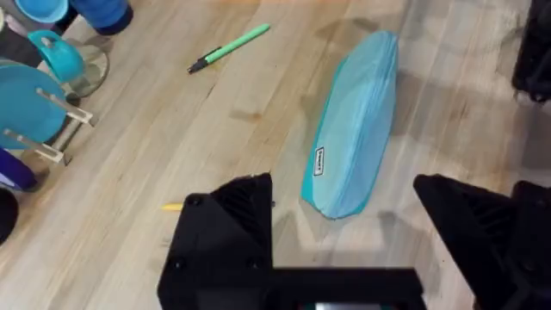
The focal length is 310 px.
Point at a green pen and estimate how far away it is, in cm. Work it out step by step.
Pixel: (222, 51)
Edges: (187, 70), (268, 24)
Span in pixels = √((268 − 187)² + (70 − 24)²) = 93 px
True span ≈ 14.4 cm
Depth = focal length × true span ÷ span in pixels = 310 × 14.4 ÷ 93 = 48.0 cm
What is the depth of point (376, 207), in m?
0.37
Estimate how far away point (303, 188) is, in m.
0.38
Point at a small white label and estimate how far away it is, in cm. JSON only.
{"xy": [320, 151], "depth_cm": 35.5}
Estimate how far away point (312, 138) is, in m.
0.42
